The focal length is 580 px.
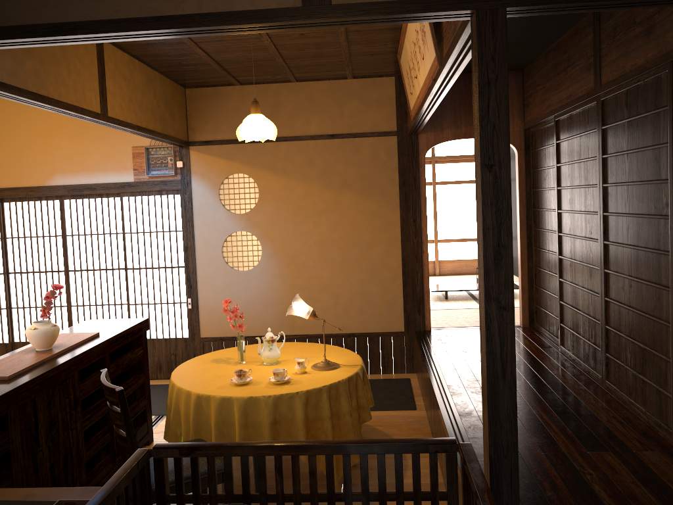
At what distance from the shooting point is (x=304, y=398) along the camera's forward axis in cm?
344

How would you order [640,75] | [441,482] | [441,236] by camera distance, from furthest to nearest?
[441,236] → [441,482] → [640,75]

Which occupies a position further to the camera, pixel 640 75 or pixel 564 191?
pixel 564 191

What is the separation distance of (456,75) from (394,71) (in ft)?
8.88

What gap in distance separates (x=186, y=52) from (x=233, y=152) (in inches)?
58.7

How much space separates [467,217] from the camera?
46.8ft

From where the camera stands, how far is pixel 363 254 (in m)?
5.99

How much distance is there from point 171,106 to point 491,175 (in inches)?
167

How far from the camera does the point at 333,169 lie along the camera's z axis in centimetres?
595

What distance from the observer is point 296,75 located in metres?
5.66

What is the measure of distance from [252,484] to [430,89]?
2.74m

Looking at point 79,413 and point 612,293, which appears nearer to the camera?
point 79,413

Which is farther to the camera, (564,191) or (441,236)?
(441,236)

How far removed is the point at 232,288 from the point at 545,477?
3951mm

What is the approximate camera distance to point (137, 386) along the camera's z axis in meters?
4.30

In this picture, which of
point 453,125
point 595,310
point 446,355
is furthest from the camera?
point 453,125

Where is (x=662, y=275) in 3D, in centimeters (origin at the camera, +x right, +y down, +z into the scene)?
(178, 22, 319)

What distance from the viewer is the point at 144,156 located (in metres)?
6.01

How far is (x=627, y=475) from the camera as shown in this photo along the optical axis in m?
2.78

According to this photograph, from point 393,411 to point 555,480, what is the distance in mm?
2293

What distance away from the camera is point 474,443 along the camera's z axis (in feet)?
10.5

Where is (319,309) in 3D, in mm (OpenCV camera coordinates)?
(-174, 765, 6047)

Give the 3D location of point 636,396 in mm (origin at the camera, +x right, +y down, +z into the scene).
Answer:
(1838, 987, 3568)
